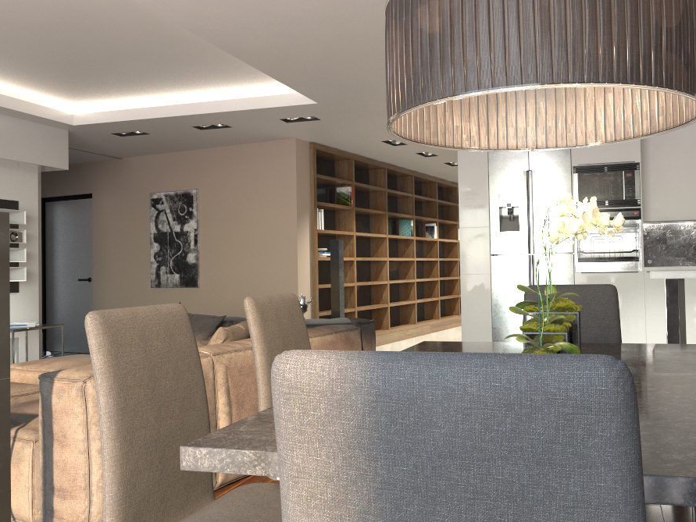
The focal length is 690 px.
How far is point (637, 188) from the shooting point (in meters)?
6.78

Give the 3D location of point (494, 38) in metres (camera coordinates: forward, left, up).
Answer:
(1.40, -0.30, 0.46)

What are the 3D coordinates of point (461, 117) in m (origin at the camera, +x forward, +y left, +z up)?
(1.69, -0.28, 0.36)

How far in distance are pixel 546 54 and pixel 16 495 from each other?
2.71 metres

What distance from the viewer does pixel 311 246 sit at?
7879 millimetres

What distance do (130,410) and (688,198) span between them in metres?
6.65

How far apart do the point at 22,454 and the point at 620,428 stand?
113 inches

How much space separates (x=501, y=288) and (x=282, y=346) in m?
5.28

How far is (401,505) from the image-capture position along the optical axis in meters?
0.71

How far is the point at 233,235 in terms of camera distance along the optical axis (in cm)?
808

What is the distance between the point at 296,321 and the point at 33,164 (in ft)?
17.3

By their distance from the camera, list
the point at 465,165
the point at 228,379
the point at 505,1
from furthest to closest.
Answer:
the point at 465,165 → the point at 228,379 → the point at 505,1

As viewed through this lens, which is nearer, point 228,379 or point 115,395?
point 115,395

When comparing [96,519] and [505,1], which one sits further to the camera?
[96,519]

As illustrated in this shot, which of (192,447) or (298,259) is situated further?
(298,259)

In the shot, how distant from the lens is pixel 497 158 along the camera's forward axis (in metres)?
7.29

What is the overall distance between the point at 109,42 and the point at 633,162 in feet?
16.3

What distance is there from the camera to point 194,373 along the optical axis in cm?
185

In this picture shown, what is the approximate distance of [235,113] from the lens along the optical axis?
21.1 feet

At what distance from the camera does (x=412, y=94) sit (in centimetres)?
156

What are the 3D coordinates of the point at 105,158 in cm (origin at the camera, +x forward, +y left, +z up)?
(901, 306, 130)

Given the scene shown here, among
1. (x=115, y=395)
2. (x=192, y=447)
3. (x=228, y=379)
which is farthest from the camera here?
(x=228, y=379)

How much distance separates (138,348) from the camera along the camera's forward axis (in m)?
1.67
